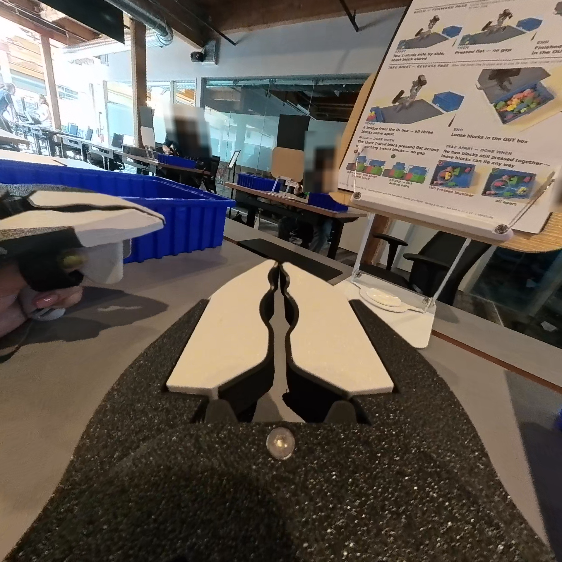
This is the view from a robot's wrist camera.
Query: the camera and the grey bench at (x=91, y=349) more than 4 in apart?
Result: yes
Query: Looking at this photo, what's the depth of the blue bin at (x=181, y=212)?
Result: 40.7 cm
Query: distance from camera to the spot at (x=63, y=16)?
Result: 475.0 cm
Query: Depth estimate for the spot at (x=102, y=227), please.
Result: 16.3 cm
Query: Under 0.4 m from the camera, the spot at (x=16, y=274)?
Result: yes
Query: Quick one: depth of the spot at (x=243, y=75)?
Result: 438.6 cm
